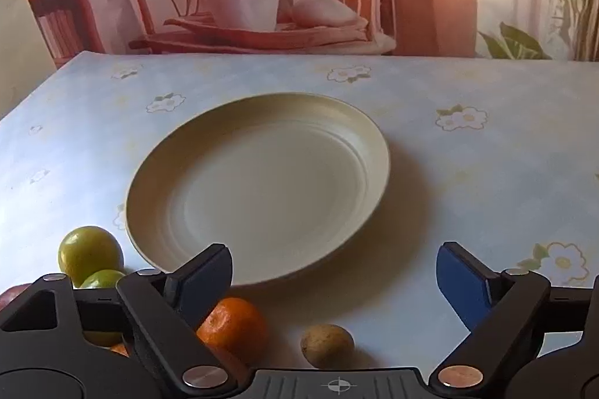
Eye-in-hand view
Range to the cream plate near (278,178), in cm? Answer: about 32.4 centimetres
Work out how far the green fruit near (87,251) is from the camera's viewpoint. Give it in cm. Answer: about 24.1 centimetres
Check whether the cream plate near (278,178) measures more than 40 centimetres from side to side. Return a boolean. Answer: false
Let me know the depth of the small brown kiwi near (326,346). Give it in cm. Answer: about 20.0 centimetres
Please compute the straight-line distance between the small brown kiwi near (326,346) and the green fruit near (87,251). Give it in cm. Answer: about 16.3 centimetres
